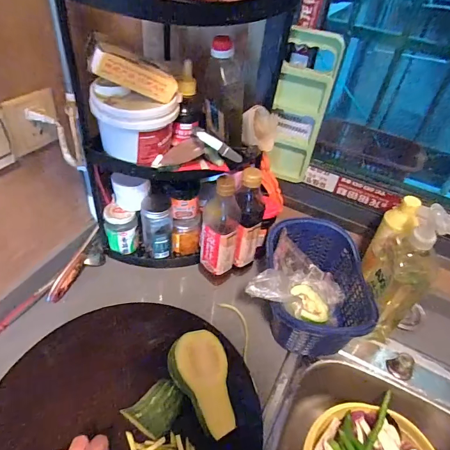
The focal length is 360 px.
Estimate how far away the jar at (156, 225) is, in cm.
71.0
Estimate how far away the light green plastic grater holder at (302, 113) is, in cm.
64.4
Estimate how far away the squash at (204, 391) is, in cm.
51.8
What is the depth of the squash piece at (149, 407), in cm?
49.7
